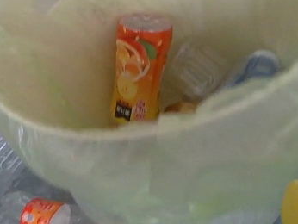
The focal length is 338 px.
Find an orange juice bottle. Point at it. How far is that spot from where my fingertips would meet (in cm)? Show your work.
Where the fingertips would meet: at (114, 196), depth ≈ 9.3 cm
Orange juice bottle: at (139, 68), depth ≈ 37.6 cm
Ahead = object depth − fingertip depth = 37.6 − 9.3 = 28.3 cm
Right of the fingertips ≈ 3.0 cm
Down from the fingertips ≈ -3.6 cm
Distance = √(ahead² + right² + down²) = √(28.3² + 3.0² + (-3.6)²) = 28.7 cm
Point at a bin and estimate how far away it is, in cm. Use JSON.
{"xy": [92, 124], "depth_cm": 39.0}
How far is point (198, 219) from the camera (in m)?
0.196
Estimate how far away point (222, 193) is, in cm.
17.5
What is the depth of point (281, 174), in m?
0.173
